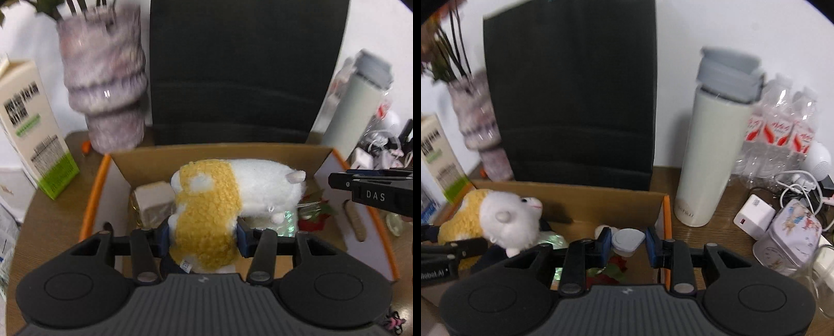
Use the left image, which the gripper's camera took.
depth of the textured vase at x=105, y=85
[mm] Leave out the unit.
207
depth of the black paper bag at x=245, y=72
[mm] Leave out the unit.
221
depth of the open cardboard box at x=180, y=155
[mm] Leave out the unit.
231
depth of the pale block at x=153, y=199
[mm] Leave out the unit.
200
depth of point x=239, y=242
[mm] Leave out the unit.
115
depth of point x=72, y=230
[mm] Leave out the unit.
209
